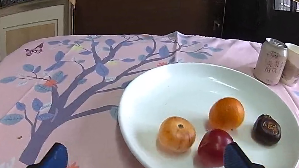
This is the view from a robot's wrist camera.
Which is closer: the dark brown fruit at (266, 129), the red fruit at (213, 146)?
The red fruit
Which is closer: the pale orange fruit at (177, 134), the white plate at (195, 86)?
The pale orange fruit
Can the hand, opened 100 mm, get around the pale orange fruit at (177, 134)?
Yes
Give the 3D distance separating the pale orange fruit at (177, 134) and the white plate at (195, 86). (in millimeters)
141 mm
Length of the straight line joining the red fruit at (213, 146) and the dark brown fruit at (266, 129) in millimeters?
95 mm
